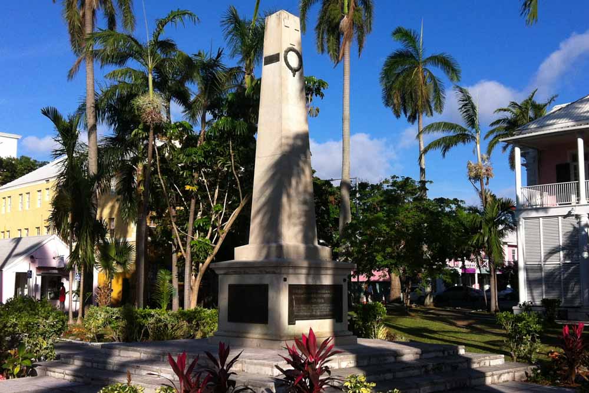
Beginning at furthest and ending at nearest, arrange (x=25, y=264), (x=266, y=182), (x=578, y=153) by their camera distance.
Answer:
(x=25, y=264)
(x=578, y=153)
(x=266, y=182)

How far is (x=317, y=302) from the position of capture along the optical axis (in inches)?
481

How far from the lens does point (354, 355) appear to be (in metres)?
11.0

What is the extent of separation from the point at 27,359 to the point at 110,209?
27410 mm

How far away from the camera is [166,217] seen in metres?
30.1

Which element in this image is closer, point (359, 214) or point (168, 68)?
point (168, 68)

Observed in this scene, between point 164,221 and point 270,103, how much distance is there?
17.6 m

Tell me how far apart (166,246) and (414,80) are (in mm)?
17614

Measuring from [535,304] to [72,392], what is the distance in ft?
78.5

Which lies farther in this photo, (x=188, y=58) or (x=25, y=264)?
(x=25, y=264)

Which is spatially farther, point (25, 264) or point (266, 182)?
point (25, 264)

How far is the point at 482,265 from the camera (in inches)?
1921

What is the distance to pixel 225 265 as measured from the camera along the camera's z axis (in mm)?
12609

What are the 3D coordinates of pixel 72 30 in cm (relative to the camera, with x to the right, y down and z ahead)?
(-1062, -793, 2980)

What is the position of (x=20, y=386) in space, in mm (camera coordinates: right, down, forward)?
(-4638, 3215, 10547)

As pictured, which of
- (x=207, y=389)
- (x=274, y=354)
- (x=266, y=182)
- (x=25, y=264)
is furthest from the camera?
(x=25, y=264)

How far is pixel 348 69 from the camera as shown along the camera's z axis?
96.1 feet

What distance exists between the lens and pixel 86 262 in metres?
21.9

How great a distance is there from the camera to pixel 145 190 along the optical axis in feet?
80.4

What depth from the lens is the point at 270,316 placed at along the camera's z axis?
461 inches

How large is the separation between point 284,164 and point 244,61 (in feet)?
54.2

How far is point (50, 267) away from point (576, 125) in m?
28.0

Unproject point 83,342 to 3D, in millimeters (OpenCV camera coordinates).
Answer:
(-6012, 4171, 17766)
